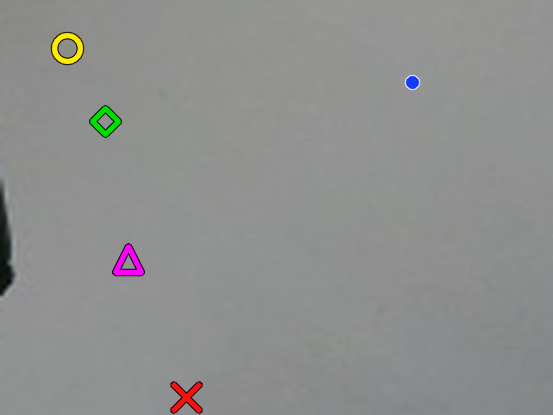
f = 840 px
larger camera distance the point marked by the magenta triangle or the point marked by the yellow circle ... point marked by the yellow circle
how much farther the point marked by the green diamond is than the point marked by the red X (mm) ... 70
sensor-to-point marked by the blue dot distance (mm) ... 231
